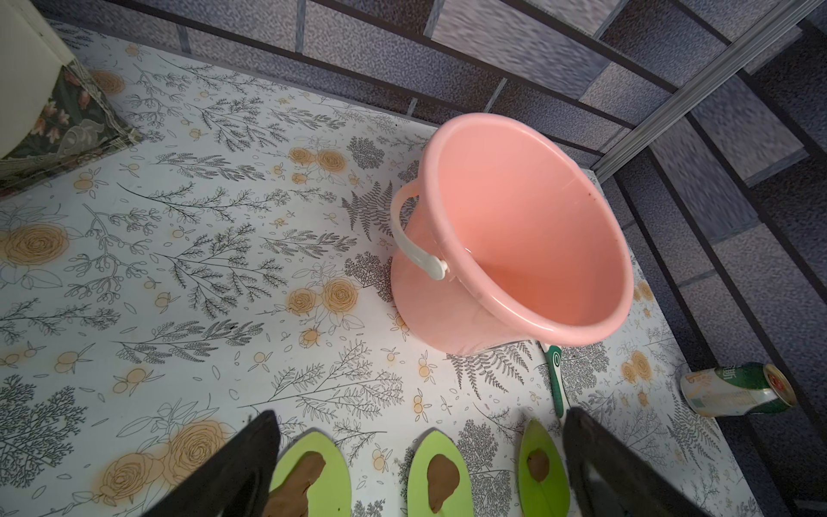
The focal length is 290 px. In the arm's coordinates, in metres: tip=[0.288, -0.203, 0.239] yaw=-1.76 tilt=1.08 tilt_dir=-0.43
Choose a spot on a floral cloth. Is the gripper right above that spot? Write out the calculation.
Floral cloth: at (196, 300)
Going straight down, the gripper lands at: (322, 440)
Offset right in the picture ≈ -0.135 m
Offset up in the picture ≈ 0.109 m
Picture right, in the arm's axes = (cos(yaw), sin(yaw)) = (cos(-1.76), sin(-1.76)) = (-0.188, -0.982)
Picture up, in the arm's axes = (-sin(yaw), cos(yaw)) = (0.982, -0.188)
Move = offset right × picture right + offset up × picture up = -0.135 × (-0.188, -0.982) + 0.109 × (0.982, -0.188) = (0.132, 0.112) m
New position = tip + move = (0.288, -0.203) + (0.132, 0.112) = (0.420, -0.091) m
Length of the move = √(0.132² + 0.112²) = 0.173 m
Lined up (within 0.02 m)? 0.173 ≥ 0.02, so no
